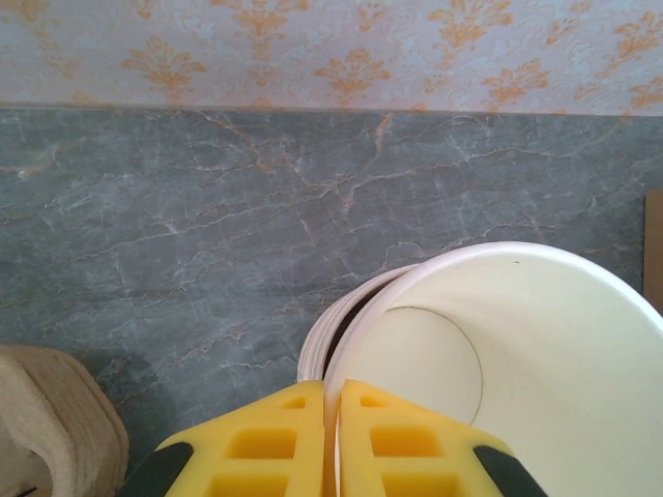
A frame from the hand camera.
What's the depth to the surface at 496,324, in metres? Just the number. 0.132
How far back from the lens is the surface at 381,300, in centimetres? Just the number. 8.7
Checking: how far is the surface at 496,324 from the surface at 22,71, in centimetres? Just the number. 35.9
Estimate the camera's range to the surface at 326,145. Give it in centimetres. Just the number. 34.4
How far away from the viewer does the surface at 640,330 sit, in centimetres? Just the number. 9.5
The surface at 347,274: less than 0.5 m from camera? yes
